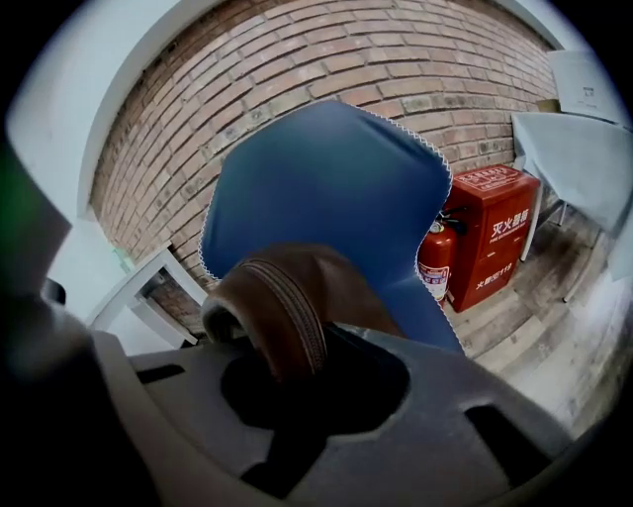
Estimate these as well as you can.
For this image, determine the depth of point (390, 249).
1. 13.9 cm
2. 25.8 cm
2. 25.8 cm
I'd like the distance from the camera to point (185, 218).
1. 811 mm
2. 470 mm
2. 470 mm
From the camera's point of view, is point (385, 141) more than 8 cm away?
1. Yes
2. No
1. Yes
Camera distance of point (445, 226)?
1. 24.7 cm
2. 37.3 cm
2. 37.3 cm
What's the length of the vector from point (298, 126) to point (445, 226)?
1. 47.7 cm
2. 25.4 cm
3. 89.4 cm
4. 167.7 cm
1. 47.7 cm
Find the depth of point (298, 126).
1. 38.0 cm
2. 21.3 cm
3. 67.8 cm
2. 21.3 cm
